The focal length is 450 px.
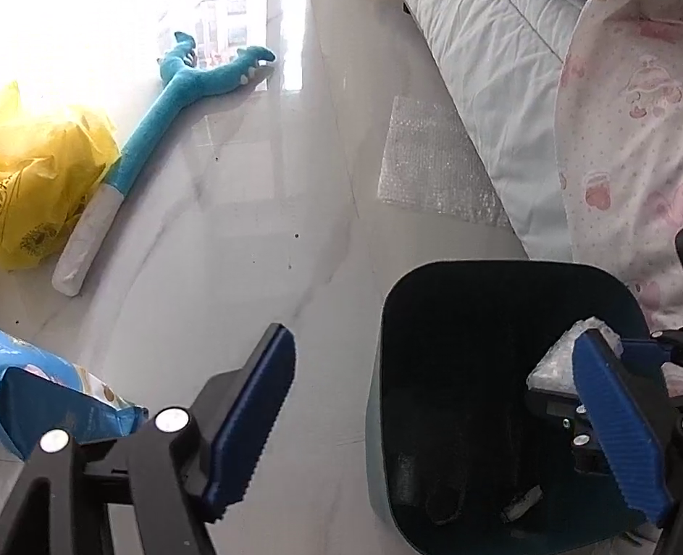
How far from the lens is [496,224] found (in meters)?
0.701

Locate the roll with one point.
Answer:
[563,363]

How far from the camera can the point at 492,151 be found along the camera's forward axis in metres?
0.493

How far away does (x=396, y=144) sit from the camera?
784mm

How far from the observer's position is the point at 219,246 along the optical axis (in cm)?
65.9

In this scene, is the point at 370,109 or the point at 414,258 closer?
the point at 414,258

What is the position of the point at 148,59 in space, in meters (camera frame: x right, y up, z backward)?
(-0.478, 0.481, -0.887)

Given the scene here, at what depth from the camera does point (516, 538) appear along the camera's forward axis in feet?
1.310

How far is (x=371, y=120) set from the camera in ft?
2.679

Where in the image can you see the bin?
[392, 352]

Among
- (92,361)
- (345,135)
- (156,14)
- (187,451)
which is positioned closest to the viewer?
(187,451)

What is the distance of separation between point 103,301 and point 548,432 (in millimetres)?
619

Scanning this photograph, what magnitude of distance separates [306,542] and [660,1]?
2.248 ft

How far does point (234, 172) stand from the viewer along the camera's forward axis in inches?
28.84

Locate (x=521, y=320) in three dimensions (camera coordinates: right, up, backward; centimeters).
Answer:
(16.3, -4.3, -38.4)

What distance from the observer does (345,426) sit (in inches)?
21.25

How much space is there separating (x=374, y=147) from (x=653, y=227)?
1.872 ft

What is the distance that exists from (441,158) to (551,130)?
0.404 metres

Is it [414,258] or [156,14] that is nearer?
[414,258]
